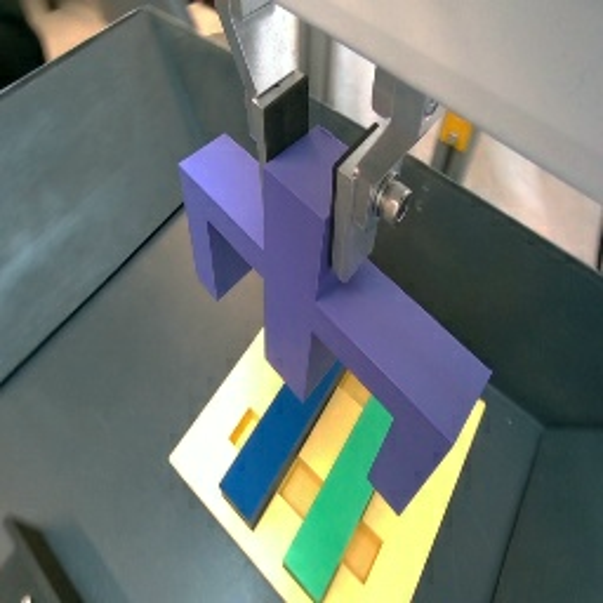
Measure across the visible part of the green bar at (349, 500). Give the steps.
Real size ≈ 3.5 cm
Edges: (324, 488), (364, 508)
Size in pixels = √((364 − 324)² + (508 − 488)²) = 45 px
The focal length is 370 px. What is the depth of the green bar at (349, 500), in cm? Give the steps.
Distance = focal length × real size / size in pixels = 370 × 3.5 / 45 = 28.8 cm
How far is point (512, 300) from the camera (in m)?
0.393
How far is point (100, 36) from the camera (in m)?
0.518
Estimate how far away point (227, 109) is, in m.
0.527
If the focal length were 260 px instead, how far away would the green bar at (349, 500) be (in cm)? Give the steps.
Distance = focal length × real size / size in pixels = 260 × 3.5 / 45 = 20.2 cm
